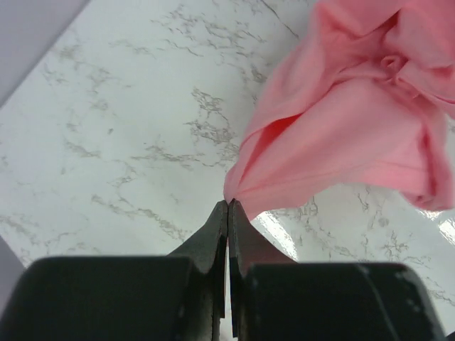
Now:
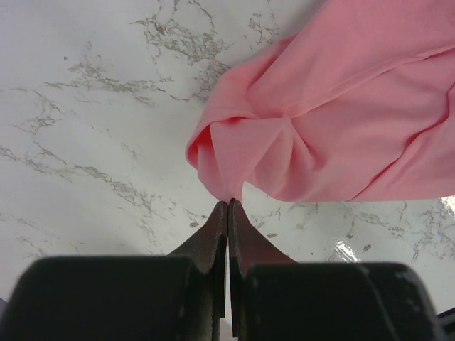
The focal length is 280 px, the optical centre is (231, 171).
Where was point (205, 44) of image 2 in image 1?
[224, 134]
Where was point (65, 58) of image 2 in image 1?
[144, 143]
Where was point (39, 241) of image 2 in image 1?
hidden
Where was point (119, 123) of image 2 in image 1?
[170, 181]
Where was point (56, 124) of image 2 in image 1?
[132, 181]
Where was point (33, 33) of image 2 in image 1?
[130, 130]
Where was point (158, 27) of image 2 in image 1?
[198, 125]
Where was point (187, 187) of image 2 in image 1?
hidden
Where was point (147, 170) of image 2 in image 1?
[184, 212]
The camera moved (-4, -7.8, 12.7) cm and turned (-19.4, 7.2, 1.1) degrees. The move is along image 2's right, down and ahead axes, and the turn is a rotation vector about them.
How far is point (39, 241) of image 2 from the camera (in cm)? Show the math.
In image 1: hidden, so can't triangulate
Estimated depth ≈ 32.9 cm
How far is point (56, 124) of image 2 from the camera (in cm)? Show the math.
In image 1: (132, 181)
Lens distortion: small
Corrected for the turn = (132, 181) rotated by (19.4, -7.2, -1.1) degrees = (83, 84)
Parallax in y = 84 - 124 = -40 px
Pixels from centre = 84 - 171 = -87 px
Depth = (focal length × move down - pixels from centre × move ahead) / parallax = (280 × (-7.8) - (-87) × 12.7) / (-40) = (-2184 - (-1104.9)) / (-40) = -1079.1 / (-40) = 27.0 cm
